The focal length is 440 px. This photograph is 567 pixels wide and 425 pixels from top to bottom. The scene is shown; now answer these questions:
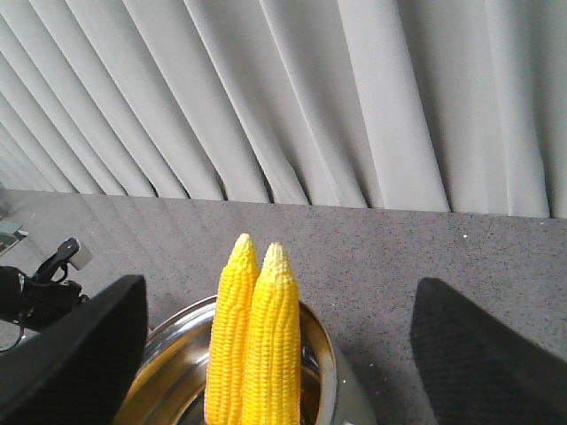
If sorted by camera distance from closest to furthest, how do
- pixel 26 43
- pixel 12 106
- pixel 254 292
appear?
pixel 254 292 < pixel 26 43 < pixel 12 106

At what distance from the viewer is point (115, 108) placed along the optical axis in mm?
931

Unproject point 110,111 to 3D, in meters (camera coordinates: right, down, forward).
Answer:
(-0.371, -0.191, 0.945)

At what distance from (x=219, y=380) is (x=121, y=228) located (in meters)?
0.736

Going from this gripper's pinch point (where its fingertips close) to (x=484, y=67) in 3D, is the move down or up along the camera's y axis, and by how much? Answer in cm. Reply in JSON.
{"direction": "up", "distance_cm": 17.9}

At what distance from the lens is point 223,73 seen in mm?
667

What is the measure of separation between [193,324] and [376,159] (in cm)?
35.0

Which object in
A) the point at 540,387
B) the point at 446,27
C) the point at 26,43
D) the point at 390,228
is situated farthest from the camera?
the point at 26,43

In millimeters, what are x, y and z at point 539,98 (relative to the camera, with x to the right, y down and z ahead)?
(272, -109, 474)

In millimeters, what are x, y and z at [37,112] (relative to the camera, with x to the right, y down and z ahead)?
(-633, -228, 1140)

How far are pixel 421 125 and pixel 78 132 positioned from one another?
2.885ft

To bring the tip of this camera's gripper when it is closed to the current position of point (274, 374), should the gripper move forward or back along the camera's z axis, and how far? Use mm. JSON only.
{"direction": "forward", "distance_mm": 244}

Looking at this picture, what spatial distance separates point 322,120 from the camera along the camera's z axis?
2.092ft

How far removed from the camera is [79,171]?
1257 millimetres

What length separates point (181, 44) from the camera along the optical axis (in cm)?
71.4

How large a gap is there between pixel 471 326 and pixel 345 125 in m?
0.572

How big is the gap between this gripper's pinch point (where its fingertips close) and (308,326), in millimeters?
285

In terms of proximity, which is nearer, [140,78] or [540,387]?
[540,387]

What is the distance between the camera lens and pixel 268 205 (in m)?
0.879

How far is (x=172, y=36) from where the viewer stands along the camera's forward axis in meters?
0.708

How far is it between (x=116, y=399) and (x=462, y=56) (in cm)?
51.5

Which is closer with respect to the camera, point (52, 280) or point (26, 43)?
point (52, 280)

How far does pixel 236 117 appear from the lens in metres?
0.767

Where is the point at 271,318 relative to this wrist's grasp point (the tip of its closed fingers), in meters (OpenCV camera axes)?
(-0.011, 0.070, 0.252)

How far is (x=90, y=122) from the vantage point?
1.030m

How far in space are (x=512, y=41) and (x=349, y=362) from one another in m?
0.379

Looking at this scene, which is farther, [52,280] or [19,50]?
[19,50]
